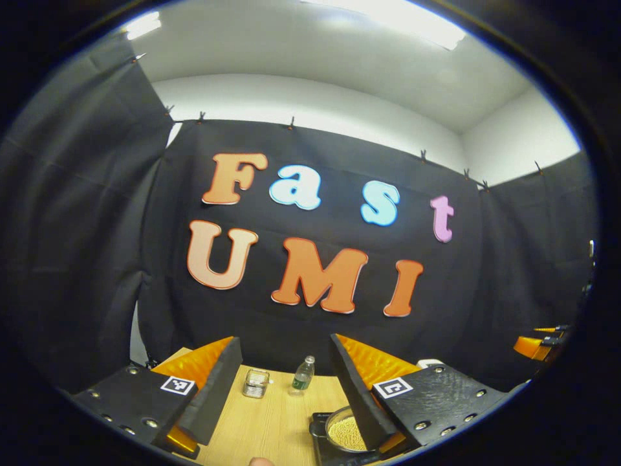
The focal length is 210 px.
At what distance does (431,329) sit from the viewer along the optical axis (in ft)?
2.853

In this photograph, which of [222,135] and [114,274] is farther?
[222,135]

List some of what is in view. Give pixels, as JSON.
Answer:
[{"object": "wire basket", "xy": [256, 383]}, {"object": "water bottle", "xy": [302, 374]}, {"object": "pot", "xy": [347, 432]}]

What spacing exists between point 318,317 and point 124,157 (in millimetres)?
1161

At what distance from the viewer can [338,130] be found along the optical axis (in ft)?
3.766

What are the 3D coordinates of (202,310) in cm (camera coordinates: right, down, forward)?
(-48.3, 40.5, 78.3)

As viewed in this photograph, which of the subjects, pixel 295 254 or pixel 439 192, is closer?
pixel 295 254

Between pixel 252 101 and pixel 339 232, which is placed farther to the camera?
pixel 252 101

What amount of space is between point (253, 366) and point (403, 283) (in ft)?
2.782

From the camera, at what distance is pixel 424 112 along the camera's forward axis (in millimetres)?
1469

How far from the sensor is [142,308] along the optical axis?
0.677m

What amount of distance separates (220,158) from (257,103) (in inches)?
23.15

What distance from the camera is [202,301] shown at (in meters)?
0.789

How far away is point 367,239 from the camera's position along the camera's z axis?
914 mm

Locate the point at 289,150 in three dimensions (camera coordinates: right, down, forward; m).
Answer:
(-0.097, -0.479, 0.976)

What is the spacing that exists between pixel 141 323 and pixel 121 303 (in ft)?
0.628

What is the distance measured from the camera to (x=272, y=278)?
2.743 feet

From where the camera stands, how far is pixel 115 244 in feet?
1.806
